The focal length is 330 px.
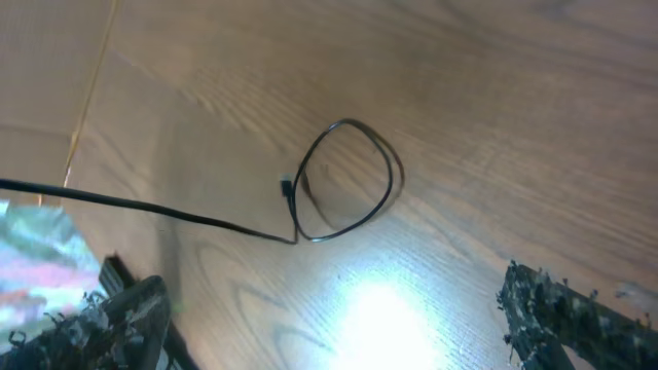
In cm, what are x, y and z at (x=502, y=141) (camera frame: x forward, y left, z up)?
(31.9, -16.9, 4.1)

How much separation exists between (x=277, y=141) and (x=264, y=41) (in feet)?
0.53

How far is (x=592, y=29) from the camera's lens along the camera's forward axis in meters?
0.29

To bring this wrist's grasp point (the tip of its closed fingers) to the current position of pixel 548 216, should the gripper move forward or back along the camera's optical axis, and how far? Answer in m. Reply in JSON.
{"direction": "forward", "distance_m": 0.199}

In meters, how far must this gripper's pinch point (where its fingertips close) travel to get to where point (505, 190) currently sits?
0.28

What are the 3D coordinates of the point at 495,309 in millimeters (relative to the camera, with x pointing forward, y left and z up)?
(312, -159, -119)

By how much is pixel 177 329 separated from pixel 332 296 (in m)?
0.34

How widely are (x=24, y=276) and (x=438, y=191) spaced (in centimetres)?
120.0

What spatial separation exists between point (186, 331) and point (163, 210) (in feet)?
0.73

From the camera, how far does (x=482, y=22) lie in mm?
336

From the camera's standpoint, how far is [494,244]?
31.7 centimetres

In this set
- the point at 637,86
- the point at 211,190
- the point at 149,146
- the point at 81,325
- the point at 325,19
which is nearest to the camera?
the point at 81,325

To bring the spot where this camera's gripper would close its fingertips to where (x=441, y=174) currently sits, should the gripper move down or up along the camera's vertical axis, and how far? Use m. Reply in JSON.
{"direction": "up", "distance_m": 0.045}

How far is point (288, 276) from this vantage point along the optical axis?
45.2 cm

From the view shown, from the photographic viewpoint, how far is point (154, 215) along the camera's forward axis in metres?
0.65

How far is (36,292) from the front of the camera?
1.01 m

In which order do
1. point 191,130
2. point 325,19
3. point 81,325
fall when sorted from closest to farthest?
point 81,325, point 325,19, point 191,130

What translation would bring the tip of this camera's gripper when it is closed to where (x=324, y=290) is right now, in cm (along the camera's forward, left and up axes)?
(32.4, 0.2, -9.9)

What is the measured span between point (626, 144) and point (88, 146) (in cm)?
102.1

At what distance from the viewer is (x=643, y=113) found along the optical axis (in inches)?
10.40

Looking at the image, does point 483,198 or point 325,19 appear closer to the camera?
point 483,198

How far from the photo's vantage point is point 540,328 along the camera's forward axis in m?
0.08

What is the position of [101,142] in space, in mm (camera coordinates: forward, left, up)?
(798, 542, 99)

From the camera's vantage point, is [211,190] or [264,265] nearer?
[264,265]

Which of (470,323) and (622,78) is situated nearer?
(622,78)

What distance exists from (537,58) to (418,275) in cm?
24.1

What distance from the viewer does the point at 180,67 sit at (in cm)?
63.2
